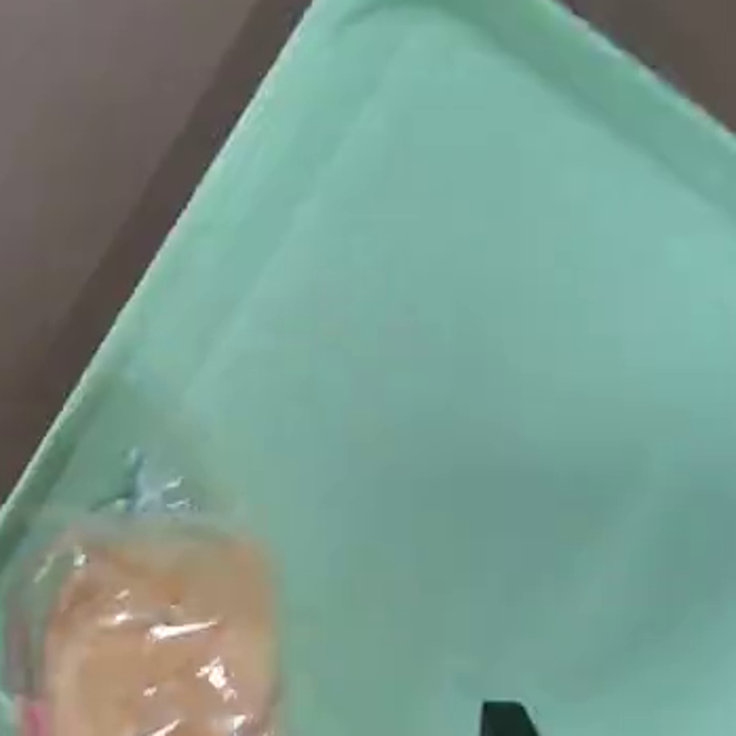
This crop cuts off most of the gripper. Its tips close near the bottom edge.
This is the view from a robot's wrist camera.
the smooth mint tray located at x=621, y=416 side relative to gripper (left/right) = Right
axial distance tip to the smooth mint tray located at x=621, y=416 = 0.10 meters
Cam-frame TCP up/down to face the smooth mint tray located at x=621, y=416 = Up
